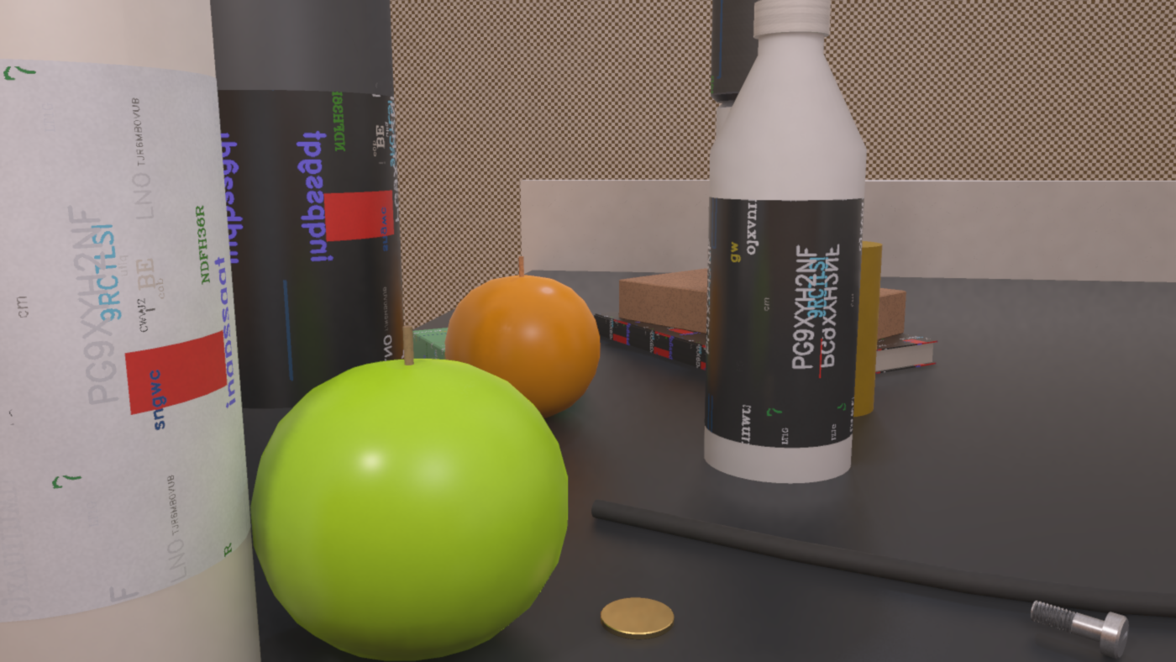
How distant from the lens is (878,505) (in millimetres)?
354

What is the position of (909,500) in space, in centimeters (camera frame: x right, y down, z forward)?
(12.5, 6.6, 35.9)

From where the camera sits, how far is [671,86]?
8.816ft

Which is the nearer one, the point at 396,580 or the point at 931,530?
the point at 396,580

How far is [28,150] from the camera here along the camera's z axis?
0.569ft

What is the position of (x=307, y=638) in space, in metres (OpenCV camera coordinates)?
(-0.078, 0.086, 0.258)

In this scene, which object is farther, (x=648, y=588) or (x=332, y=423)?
(x=648, y=588)

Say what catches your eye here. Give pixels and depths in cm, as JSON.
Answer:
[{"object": "bottle", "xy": [784, 260], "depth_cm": 36.1}, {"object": "coin", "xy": [637, 618], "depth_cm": 26.4}]

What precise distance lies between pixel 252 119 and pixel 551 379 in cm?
18.0

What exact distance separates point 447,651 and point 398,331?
172 millimetres

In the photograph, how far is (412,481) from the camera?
21.4 centimetres

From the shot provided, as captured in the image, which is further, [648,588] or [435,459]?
[648,588]

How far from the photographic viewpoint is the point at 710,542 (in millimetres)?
318

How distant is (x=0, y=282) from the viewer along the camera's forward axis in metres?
0.175

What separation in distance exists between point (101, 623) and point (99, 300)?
2.68 inches

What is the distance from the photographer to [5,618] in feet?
0.613

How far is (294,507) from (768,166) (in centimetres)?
22.3

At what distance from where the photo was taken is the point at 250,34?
1.048ft
